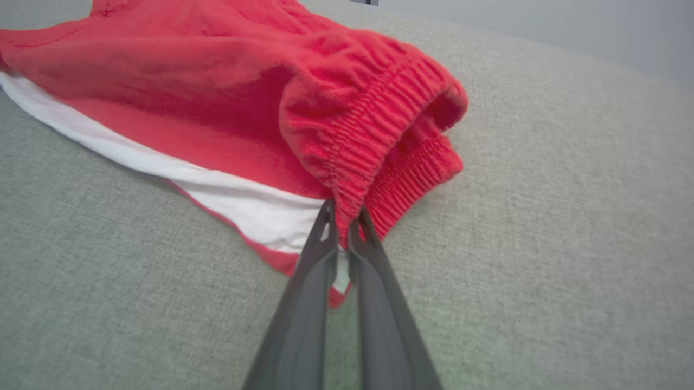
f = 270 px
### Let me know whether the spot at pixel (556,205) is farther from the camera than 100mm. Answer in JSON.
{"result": true}

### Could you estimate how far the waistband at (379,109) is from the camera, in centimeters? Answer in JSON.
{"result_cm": 9.3}

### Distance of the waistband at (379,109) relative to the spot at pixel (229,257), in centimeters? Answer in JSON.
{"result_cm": 8.5}

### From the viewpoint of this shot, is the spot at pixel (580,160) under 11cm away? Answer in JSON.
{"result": false}

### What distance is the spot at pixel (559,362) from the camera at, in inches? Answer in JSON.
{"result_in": 3.9}

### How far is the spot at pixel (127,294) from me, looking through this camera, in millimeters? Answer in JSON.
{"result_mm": 102}

